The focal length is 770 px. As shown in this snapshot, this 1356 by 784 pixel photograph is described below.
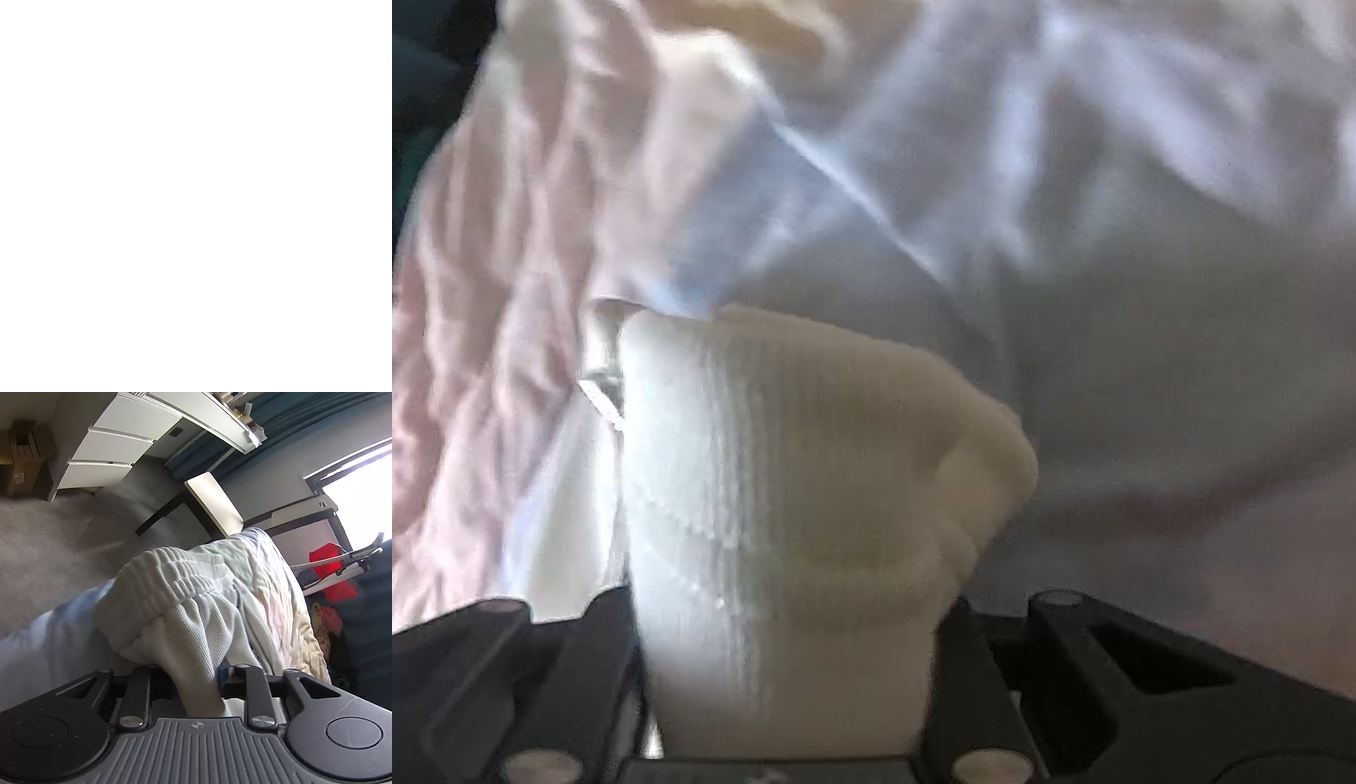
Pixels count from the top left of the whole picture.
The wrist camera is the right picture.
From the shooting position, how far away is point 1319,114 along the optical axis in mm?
133

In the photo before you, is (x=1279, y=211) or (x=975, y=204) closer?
(x=1279, y=211)

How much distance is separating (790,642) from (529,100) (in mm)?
414

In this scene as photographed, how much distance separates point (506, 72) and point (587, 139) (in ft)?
0.474

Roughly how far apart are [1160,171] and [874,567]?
123 mm

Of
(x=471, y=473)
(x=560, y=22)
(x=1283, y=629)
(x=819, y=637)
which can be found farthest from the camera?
(x=560, y=22)

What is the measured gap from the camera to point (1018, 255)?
0.565ft

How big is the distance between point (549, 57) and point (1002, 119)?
0.318 m

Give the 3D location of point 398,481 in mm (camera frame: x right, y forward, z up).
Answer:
(-262, 367, -52)

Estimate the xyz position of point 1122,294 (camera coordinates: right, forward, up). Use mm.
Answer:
(53, 155, 20)

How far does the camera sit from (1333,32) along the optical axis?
132 mm

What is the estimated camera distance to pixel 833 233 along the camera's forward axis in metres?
0.210

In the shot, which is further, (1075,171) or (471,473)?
(471,473)

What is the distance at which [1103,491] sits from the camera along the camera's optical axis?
0.488 feet

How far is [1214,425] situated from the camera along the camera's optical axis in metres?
0.137

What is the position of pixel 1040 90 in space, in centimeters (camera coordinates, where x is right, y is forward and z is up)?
(4.3, 17.9, 7.4)

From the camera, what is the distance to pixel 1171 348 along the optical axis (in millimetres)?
146

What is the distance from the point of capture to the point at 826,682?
68mm

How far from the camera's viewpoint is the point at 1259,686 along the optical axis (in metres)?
0.069

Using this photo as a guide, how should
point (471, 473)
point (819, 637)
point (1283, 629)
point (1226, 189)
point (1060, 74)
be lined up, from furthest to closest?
point (471, 473), point (1060, 74), point (1226, 189), point (1283, 629), point (819, 637)

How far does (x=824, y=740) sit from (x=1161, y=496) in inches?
3.75

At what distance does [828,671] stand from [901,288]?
13.2cm

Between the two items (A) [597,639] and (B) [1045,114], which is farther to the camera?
(B) [1045,114]
